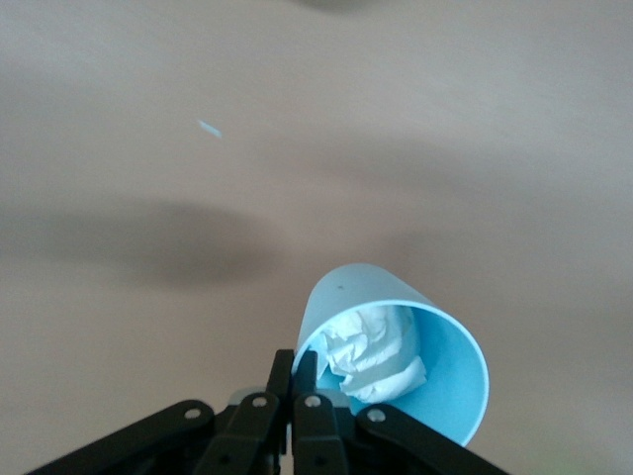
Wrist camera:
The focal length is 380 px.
more distant of point (x=513, y=415) / point (x=397, y=49) ... point (x=513, y=415)
distance from point (x=513, y=415) to point (x=587, y=293) ... 0.168 m
point (x=479, y=313) distance from lens ... 0.388 m
farther from camera (point (x=75, y=301) vs point (x=587, y=293)) ... point (x=587, y=293)
point (x=604, y=382) depth from viewpoint ... 0.459 m
